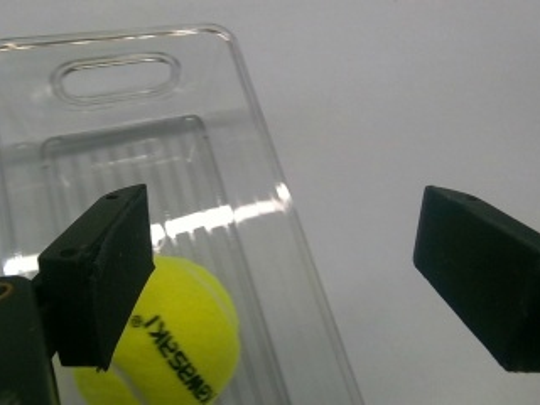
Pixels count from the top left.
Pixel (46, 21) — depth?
21.9 centimeters
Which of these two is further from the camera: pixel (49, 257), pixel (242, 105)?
Pixel (242, 105)
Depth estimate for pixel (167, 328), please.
13.7 centimeters
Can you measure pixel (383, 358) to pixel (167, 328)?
13.9 centimeters
